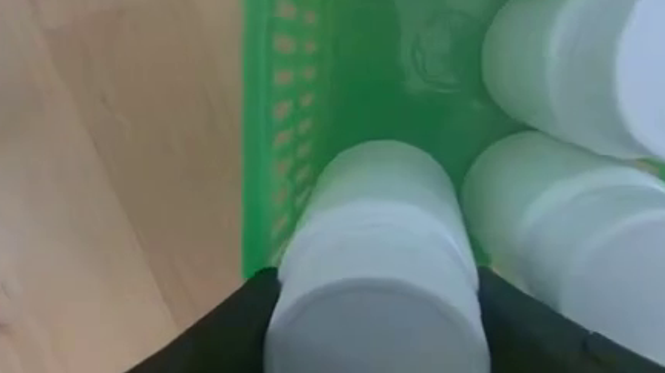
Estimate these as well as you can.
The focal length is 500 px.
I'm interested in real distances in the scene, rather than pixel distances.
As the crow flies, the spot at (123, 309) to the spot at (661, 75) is 6.6 in.
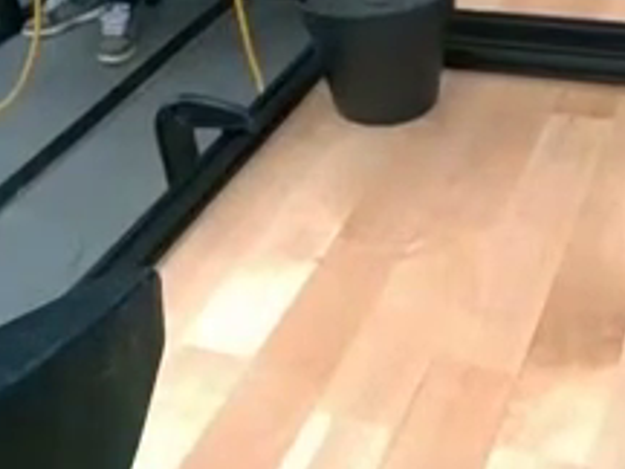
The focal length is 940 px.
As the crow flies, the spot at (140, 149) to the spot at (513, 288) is 80.1 in.
